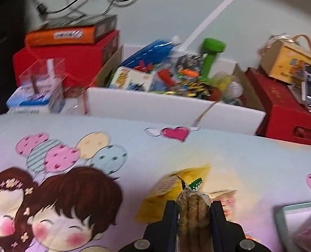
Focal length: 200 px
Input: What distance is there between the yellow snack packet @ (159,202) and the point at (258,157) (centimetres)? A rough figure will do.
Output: around 24cm
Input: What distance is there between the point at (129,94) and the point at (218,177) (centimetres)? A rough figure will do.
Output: around 25cm
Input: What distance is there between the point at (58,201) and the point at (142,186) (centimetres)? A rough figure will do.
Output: around 13cm
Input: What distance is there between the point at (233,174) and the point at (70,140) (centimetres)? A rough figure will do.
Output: around 30cm
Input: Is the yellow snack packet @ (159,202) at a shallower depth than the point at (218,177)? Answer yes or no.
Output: yes
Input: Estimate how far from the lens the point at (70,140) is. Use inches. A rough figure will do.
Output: around 14in
